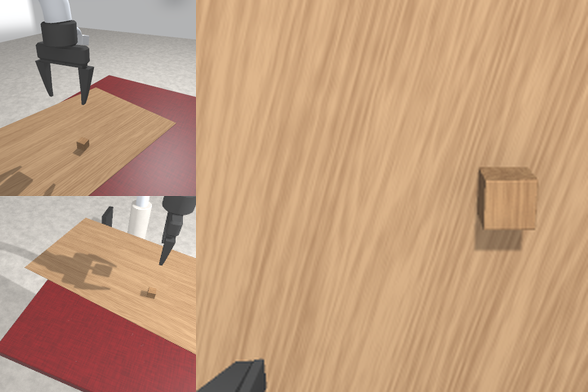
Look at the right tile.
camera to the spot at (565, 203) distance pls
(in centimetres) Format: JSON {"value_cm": 25.7}
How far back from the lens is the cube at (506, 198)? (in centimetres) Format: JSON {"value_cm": 23.2}
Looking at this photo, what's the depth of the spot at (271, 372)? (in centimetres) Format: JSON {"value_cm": 28.9}
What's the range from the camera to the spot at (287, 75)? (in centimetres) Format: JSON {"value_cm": 24.0}
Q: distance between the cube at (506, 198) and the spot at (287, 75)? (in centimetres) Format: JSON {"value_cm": 11.2}
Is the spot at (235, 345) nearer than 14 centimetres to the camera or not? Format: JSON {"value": false}
